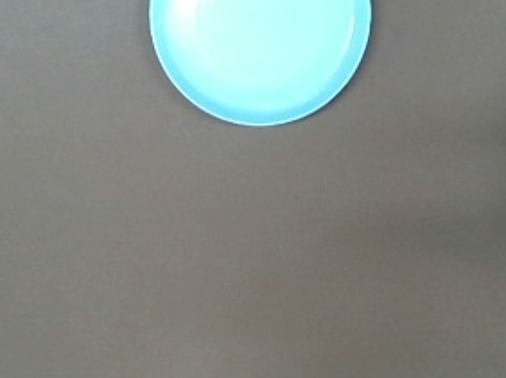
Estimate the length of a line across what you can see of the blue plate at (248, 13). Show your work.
Actual span ≈ 18.4 cm
Endpoints: (151, 13), (370, 13)
Apparent span = 370 - 151 = 219 px
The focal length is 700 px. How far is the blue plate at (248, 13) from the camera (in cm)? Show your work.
Distance from the camera = focal length × actual span / apparent span = 700 × 18.4 / 219 = 58.8 cm
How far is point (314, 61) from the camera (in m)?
0.595
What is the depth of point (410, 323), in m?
0.639
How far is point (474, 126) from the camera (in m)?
0.607
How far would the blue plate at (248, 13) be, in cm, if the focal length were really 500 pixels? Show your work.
Distance from the camera = focal length × actual span / apparent span = 500 × 18.4 / 219 = 42.0 cm
